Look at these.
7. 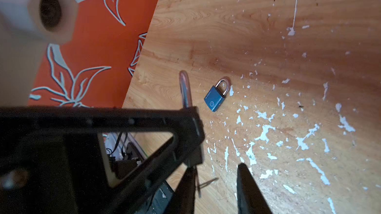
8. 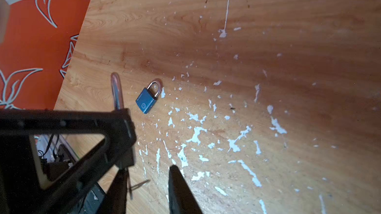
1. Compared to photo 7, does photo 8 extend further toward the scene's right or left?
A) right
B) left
A
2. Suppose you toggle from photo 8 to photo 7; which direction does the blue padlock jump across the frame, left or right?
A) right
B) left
A
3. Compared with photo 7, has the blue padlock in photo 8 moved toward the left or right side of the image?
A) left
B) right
A
